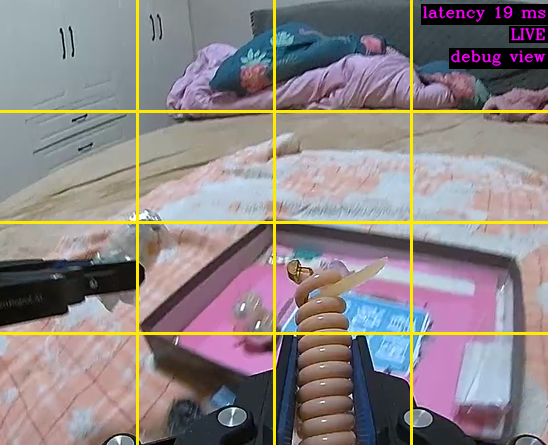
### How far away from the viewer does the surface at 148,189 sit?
about 81.7 centimetres

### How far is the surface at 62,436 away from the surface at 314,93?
about 154.0 centimetres

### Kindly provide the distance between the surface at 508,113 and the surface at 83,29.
about 250.9 centimetres

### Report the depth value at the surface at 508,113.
about 112.4 centimetres

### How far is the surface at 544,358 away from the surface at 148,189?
about 80.6 centimetres

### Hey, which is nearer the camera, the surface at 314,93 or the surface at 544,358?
the surface at 544,358

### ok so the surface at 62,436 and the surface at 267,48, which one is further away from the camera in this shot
the surface at 267,48

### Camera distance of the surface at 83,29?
about 198.2 centimetres

